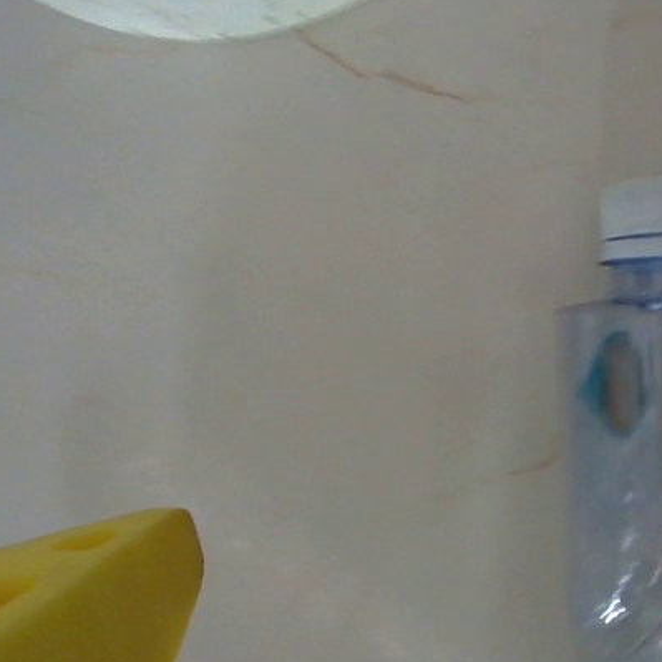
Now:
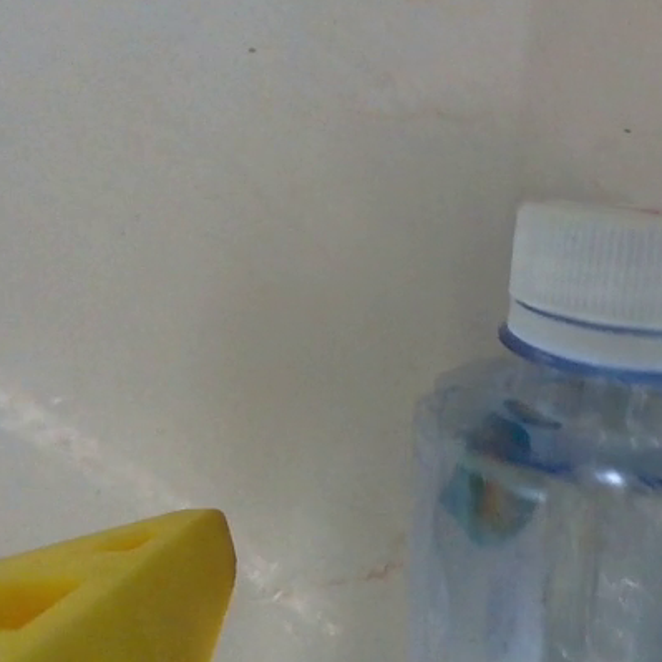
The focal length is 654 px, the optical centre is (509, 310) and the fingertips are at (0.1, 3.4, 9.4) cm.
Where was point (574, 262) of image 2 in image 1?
[630, 207]
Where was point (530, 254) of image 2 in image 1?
[607, 211]
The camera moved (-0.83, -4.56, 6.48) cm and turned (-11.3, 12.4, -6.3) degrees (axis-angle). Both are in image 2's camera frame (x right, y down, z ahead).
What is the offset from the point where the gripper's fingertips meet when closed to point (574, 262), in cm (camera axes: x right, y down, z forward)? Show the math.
Same point in image 1: (630, 207)
Lens distortion: small
Corrected for the turn = (630, 207) rotated by (11.3, -12.4, 6.3) degrees = (508, 79)
Disparity in y = 79 − 262 = -183 px
Pixels from centre = 79 − 310 = -231 px
Depth = (focal length × move down − pixels from centre × move ahead) ÷ disparity = (654 × (-4.56) − (-231) × 6.48) ÷ (-183) = (-2982.24 − (-1496.88)) ÷ (-183) = -1485.36 ÷ (-183) = 8.1 cm
Right of the camera = (x − centre x) × depth ÷ focal length = (574 − 509) × 8.1 ÷ 654 = 0.8 cm
Down from the camera = (y − centre y) × depth ÷ focal length = (262 − 310) × 8.1 ÷ 654 = -0.6 cm
From the fingertips = (right, down, depth) − fingertips = (0.8, -0.6, 8.1) − (0.1, 3.4, 9.4) = (0.7, -4.0, -1.3) cm
Between the fingers? no
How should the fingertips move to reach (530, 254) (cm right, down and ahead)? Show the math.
Same point in image 1: (607, 211)
Lens distortion: small
Corrected for the turn = (607, 211) rotated by (11.3, -12.4, 6.3) degrees = (484, 79)
Disparity in y = 79 − 254 = -175 px
Pixels from centre = 79 − 310 = -231 px
Depth = (focal length × move down − pixels from centre × move ahead) ÷ disparity = (654 × (-4.56) − (-231) × 6.48) ÷ (-175) = (-2982.24 − (-1496.88)) ÷ (-175) = -1485.36 ÷ (-175) = 8.5 cm
Right of the camera = (x − centre x) × depth ÷ focal length = (530 − 509) × 8.5 ÷ 654 = 0.3 cm
Down from the camera = (y − centre y) × depth ÷ focal length = (254 − 310) × 8.5 ÷ 654 = -0.7 cm
From the fingertips = (right, down, depth) − fingertips = (0.3, -0.7, 8.5) − (0.1, 3.4, 9.4) = (0.2, -4.1, -0.9) cm
Between the fingers? no
